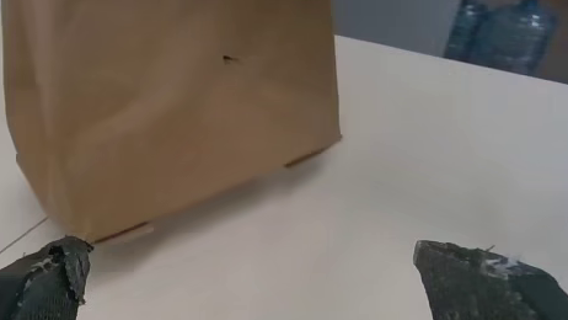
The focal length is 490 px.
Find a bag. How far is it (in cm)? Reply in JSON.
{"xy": [167, 80], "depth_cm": 25.0}
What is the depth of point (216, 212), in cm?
34.5
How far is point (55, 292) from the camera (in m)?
0.09
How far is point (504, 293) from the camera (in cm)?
7.3
